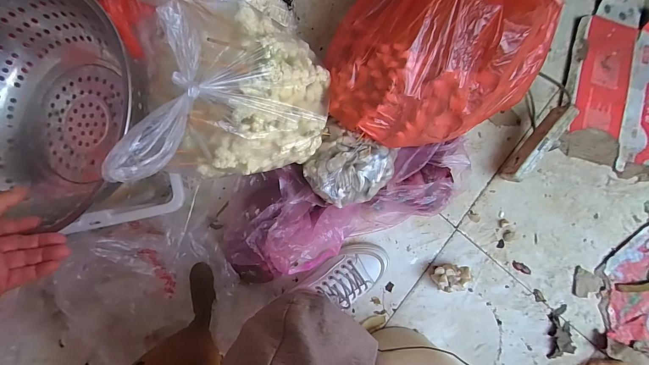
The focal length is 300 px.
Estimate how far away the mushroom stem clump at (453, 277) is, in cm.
60.5
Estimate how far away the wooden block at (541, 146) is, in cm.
60.8
